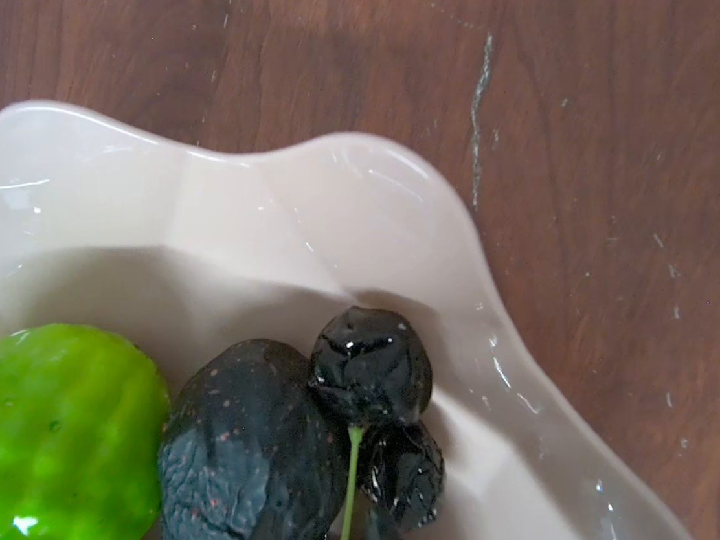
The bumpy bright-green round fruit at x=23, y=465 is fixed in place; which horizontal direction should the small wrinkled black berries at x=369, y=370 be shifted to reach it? Left.
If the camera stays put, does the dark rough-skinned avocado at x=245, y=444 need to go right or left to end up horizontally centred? Right.
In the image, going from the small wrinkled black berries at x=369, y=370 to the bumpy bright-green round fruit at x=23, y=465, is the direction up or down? Down.
